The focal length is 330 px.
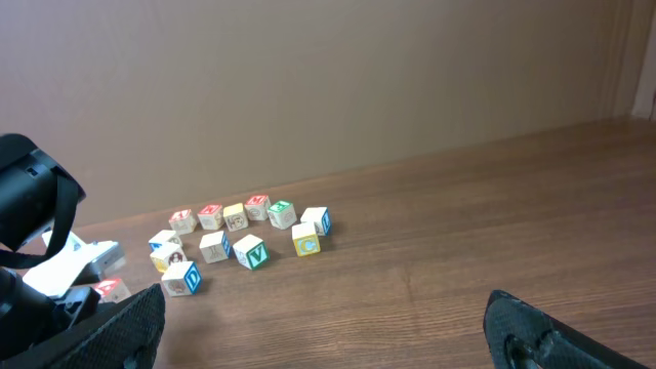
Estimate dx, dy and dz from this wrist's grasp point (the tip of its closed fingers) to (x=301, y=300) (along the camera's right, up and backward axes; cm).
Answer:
(-2.5, -9.1, -26.1)

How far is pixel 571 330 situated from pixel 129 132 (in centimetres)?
67.5

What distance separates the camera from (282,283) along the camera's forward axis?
15.22 inches

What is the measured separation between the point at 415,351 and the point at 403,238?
15.7cm

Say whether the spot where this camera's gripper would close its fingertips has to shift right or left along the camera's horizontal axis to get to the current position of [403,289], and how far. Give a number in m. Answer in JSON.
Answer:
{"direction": "right", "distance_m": 0.080}

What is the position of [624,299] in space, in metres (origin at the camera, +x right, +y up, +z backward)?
(0.252, -0.098, -0.277)

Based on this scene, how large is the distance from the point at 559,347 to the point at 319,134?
1.810ft

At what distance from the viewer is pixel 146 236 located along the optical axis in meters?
0.57

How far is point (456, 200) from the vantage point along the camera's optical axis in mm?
463

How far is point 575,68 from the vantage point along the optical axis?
55.4 centimetres

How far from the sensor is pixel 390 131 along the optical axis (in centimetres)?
60.0

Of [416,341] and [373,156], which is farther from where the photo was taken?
[373,156]

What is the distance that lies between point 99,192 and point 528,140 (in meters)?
0.81

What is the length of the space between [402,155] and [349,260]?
0.947 ft

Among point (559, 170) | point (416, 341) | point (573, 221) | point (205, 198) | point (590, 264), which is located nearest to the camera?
point (416, 341)

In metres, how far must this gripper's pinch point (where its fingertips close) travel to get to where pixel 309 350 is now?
0.23

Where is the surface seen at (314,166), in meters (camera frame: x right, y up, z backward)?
(-0.020, 0.032, -0.628)

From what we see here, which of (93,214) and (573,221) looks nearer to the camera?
(573,221)

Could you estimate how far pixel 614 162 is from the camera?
46.2 centimetres

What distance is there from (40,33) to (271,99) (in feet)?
1.22

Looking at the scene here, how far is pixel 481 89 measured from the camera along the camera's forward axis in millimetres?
569

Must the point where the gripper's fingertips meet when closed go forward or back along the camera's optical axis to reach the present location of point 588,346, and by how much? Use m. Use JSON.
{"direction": "back", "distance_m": 0.032}

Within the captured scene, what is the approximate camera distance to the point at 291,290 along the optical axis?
37.3 cm

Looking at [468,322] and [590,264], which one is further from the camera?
[590,264]

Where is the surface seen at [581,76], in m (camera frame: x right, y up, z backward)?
(0.437, 0.182, -0.560)

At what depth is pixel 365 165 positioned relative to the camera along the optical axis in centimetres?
62.8

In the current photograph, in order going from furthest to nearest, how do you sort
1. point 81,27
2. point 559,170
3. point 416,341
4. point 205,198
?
point 205,198
point 81,27
point 559,170
point 416,341
